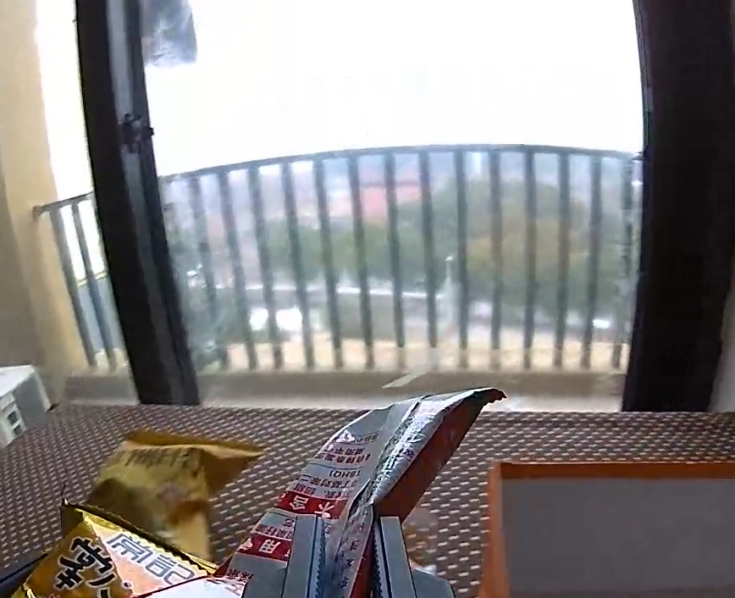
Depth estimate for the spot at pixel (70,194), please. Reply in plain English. Estimated at 2087 mm.
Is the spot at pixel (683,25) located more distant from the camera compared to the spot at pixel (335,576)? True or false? True
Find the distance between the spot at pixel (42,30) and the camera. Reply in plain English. Roughly 1698 mm.
